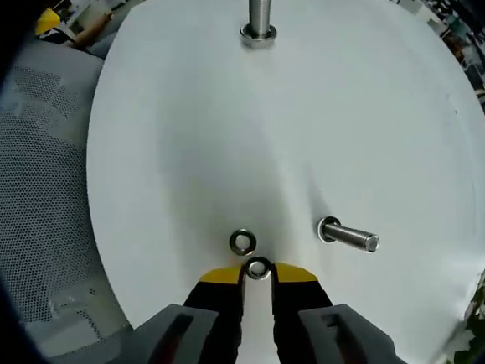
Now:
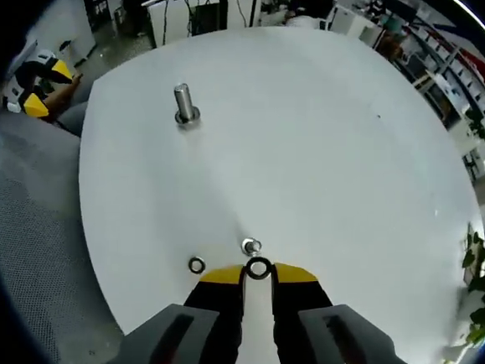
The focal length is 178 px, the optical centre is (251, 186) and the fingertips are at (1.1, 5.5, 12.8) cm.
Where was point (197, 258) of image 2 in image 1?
[244, 232]
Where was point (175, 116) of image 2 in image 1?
[241, 30]
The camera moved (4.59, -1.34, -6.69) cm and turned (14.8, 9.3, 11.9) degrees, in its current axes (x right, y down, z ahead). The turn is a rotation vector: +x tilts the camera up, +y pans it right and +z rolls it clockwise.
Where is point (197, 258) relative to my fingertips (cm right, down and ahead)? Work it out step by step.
Same point in image 1: (244, 232)
Lens distortion: too large to triangulate
Estimated depth: about 17.7 cm
Right of the camera: about -5.9 cm
Down from the camera: about 8.0 cm
Offset = (right, down, depth) - fingertips = (-5.9, 8.0, 17.7) - (1.1, 5.5, 12.8) = (-7.0, 2.5, 4.9) cm
Would closing now pinch that exact spot? no
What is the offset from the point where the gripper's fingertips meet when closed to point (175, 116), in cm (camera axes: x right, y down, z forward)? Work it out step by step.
Same point in image 1: (241, 30)
Lens distortion: too large to triangulate
Estimated depth: about 22.3 cm
Right of the camera: about -10.9 cm
Down from the camera: about -10.0 cm
Offset = (right, down, depth) - fingertips = (-10.9, -10.0, 22.3) - (1.1, 5.5, 12.8) = (-12.0, -15.5, 9.5) cm
Would closing now pinch that exact spot? no
